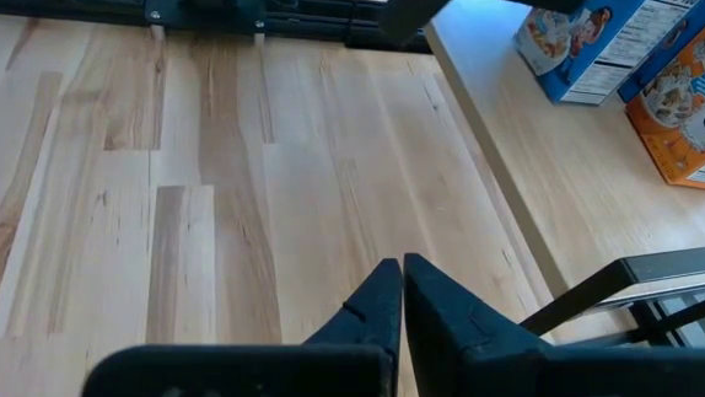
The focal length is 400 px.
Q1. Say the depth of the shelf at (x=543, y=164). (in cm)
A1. 22.7 cm

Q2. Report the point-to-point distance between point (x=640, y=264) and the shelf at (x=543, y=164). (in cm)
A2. 8.7 cm

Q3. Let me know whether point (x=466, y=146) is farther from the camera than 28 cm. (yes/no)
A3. Yes

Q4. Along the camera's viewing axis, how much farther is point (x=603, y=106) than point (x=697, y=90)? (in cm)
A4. 4.9 cm

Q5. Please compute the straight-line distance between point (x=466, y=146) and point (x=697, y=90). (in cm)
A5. 23.1 cm

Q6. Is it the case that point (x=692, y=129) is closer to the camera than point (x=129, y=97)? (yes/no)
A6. Yes

